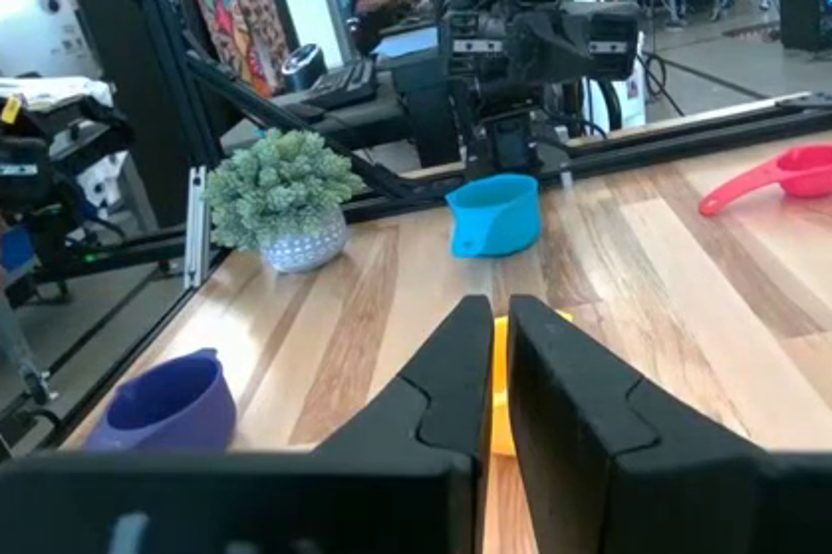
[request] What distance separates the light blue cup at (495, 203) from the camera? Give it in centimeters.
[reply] 64.5 cm
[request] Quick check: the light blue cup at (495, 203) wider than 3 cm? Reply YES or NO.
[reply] YES
